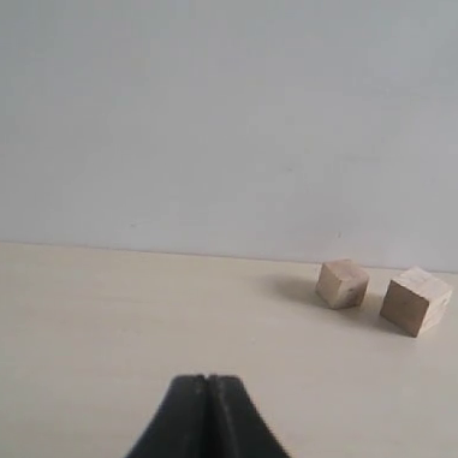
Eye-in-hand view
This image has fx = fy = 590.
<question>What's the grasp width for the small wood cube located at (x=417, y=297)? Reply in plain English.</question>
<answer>The small wood cube located at (x=417, y=297) has a width of 67 millimeters.</answer>
